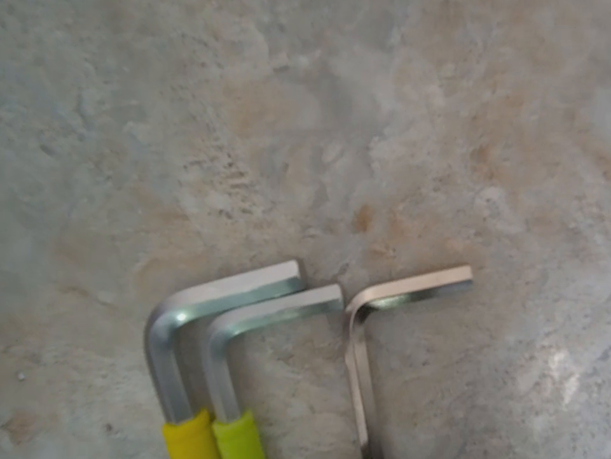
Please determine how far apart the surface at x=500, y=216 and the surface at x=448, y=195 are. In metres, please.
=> around 0.011 m
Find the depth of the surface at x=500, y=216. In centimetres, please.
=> around 7.8 cm
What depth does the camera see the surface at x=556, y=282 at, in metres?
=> around 0.077 m
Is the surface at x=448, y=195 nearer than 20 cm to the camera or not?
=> yes
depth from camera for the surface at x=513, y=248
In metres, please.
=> around 0.078 m
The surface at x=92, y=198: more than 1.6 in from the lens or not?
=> yes
